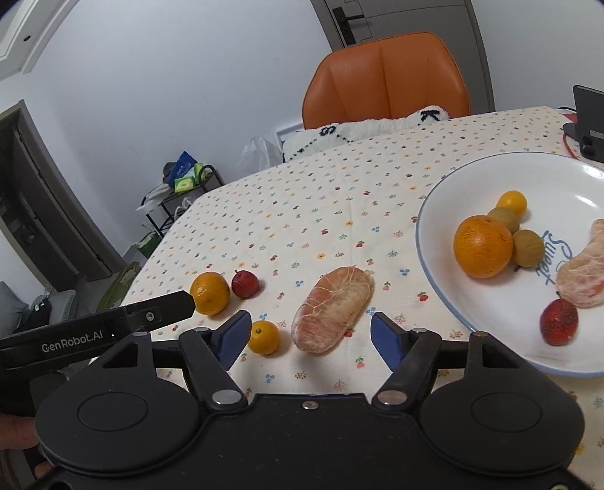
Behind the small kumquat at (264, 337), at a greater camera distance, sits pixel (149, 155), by 1.611 m.
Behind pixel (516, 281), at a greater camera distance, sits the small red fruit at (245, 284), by 0.091 m.
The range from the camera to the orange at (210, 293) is 0.231 m.
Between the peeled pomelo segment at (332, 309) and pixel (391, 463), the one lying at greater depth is the peeled pomelo segment at (332, 309).
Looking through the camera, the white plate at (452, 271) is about 0.161 m away.
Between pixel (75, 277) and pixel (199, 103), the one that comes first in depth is pixel (199, 103).
